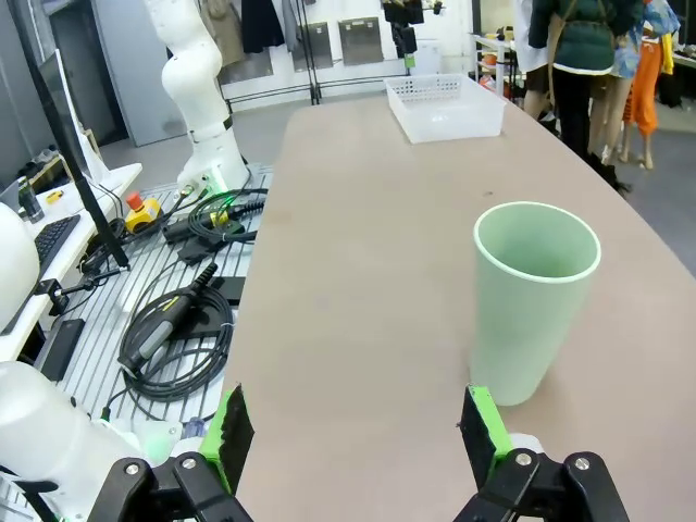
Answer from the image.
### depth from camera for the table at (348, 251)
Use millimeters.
511 mm.

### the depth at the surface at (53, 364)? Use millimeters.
591 mm.

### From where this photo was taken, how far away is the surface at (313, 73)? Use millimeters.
3641 mm.

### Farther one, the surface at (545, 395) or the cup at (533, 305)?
The surface at (545, 395).

